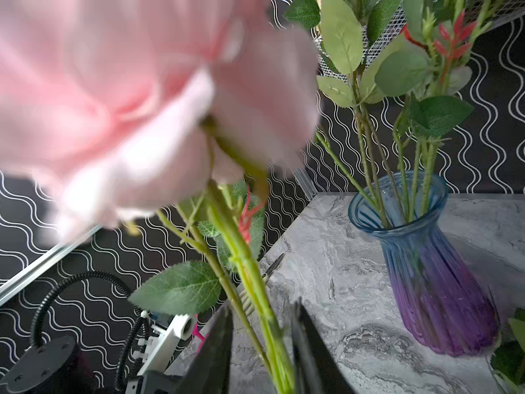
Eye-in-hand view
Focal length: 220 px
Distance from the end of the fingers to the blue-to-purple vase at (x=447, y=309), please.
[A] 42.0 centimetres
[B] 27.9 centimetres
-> B
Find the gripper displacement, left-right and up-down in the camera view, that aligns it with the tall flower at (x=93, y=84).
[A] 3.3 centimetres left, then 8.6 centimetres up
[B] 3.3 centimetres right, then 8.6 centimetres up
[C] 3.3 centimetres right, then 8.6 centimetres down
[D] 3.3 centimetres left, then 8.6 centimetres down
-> A
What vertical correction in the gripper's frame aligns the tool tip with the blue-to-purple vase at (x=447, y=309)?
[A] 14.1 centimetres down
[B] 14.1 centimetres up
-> A
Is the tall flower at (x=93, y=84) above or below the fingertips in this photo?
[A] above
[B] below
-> A
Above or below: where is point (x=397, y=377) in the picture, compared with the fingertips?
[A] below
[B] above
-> A
